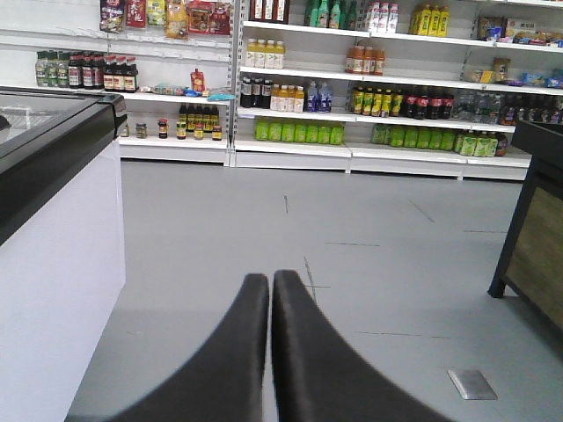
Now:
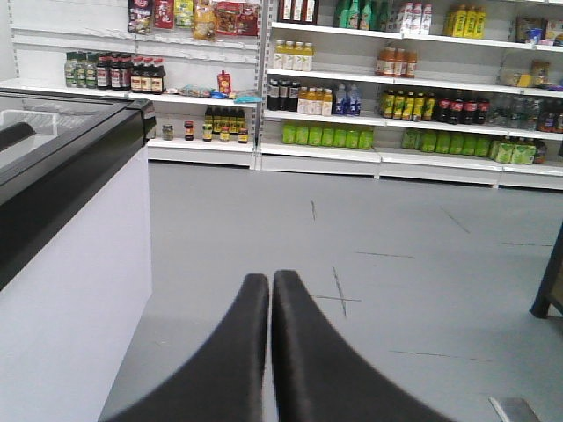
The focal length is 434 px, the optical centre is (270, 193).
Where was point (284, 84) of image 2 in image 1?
[257, 82]
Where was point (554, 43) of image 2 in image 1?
[513, 41]
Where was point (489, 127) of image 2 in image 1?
[454, 122]
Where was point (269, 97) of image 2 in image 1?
[242, 94]
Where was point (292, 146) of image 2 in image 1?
[265, 142]
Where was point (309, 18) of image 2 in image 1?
[280, 17]
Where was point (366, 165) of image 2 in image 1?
[337, 160]
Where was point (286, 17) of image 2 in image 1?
[257, 16]
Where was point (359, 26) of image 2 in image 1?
[328, 25]
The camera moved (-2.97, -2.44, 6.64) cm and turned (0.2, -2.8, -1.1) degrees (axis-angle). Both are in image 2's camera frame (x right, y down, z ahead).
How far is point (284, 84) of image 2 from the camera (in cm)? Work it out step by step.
In image 1: (257, 82)
Lens distortion: small
With the camera's turn undone = (257, 82) rotated by (-0.2, 2.8, 1.1) degrees = (280, 84)
Parallax in x = 280 − 284 = -4 px, too small to triangulate
Depth by eye ≈ 310.6 cm
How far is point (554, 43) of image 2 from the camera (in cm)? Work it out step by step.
In image 1: (513, 41)
Lens distortion: small
With the camera's turn undone = (513, 41) rotated by (-0.2, 2.8, 1.1) degrees = (544, 43)
Parallax in x = 544 − 554 = -10 px
Pixels from centre = 544 − 270 = 274 px
Depth = (focal length × move right − pixels from centre × move ahead) ÷ parallax = (434 × (-2.97) − 274 × 6.64) ÷ (-10) = (-1288.98 − 1819.36) ÷ (-10) = -3108.34 ÷ (-10) = 310.8 cm
